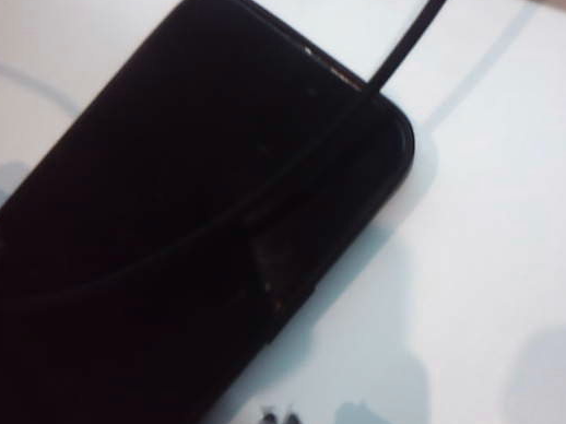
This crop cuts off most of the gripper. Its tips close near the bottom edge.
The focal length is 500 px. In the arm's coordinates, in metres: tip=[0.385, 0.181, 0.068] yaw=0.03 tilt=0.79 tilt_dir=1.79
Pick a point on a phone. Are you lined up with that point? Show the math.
Phone: at (177, 250)
Where the gripper would land, going straight down: (313, 400)
Gap right in the image ≈ -0.036 m
Gap up in the image ≈ 0.037 m
Image right, in the arm's axes = (cos(yaw), sin(yaw)) = (cos(0.03), sin(0.03)) = (1.000, 0.030)
Image up, in the arm's axes = (-sin(yaw), cos(yaw)) = (-0.030, 1.000)
Move = gap right × image right + gap up × image up = -0.036 × (1.000, 0.030) + 0.037 × (-0.030, 1.000) = (-0.037, 0.036) m
Goal = tip + move = (0.385, 0.181) + (-0.037, 0.036) = (0.348, 0.217) m
Length of the move = √((-0.037)² + 0.036²) = 0.052 m
Lined up (within 0.02 m)? 0.052 ≥ 0.02, so no
